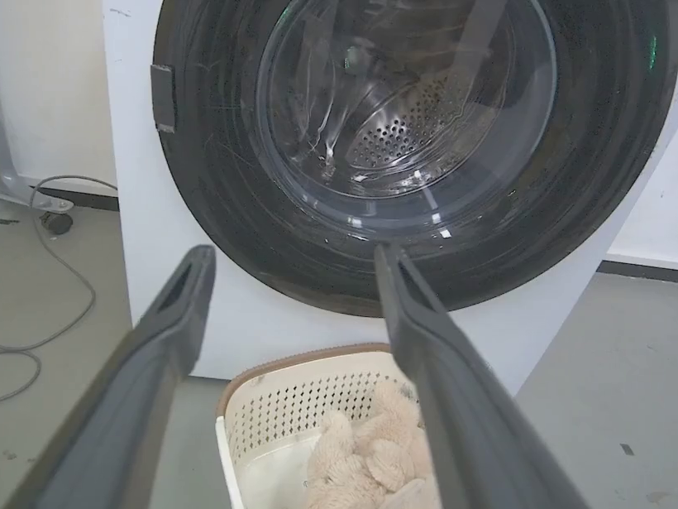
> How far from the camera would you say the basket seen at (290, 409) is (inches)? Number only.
23.1
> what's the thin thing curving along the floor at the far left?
a grey cable
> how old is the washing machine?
Can't tell its age from the photo.
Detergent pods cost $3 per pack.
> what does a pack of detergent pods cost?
A pack costs $3.
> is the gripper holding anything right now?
no, nothing between the fingers
